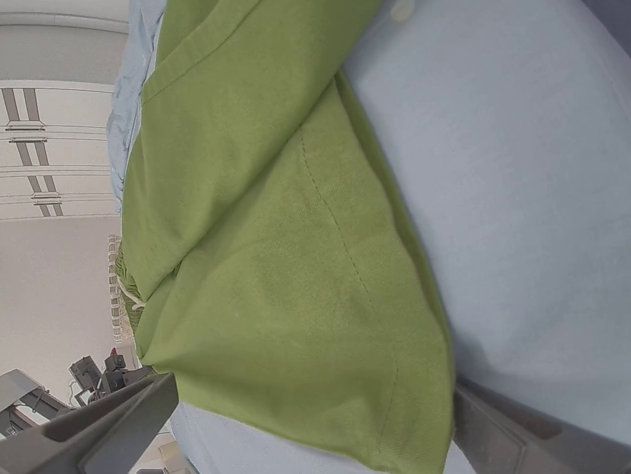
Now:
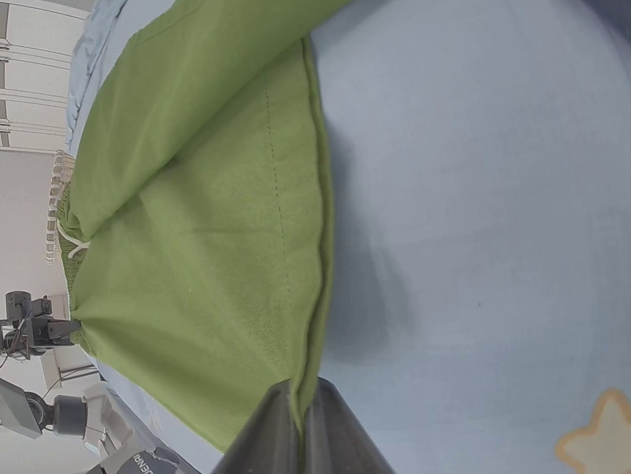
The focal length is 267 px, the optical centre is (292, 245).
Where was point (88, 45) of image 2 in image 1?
[119, 122]
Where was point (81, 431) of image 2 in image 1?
out of view
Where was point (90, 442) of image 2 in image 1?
out of view
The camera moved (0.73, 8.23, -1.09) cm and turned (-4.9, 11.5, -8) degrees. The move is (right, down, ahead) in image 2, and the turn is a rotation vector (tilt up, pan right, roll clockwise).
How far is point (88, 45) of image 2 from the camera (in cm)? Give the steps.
In image 1: (119, 122)
Lens distortion: too large to triangulate
Estimated depth ≈ 60.7 cm
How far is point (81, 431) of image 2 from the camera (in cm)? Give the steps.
In image 1: out of view, so can't triangulate
Estimated depth ≈ 35.7 cm
